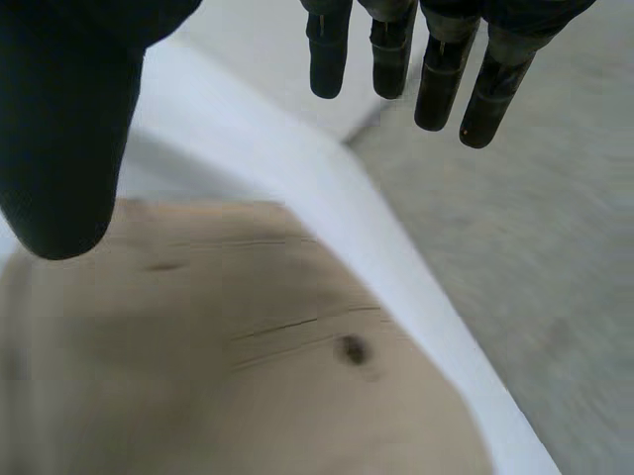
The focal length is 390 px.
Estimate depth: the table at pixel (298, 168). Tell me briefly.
From the viewpoint of this photo, the table at pixel (298, 168) is 623 millimeters away.
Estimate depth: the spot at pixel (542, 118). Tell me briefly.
From the viewpoint of this photo, the spot at pixel (542, 118) is 643 millimeters away.
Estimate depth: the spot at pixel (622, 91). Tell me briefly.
From the viewpoint of this photo, the spot at pixel (622, 91) is 571 millimeters away.
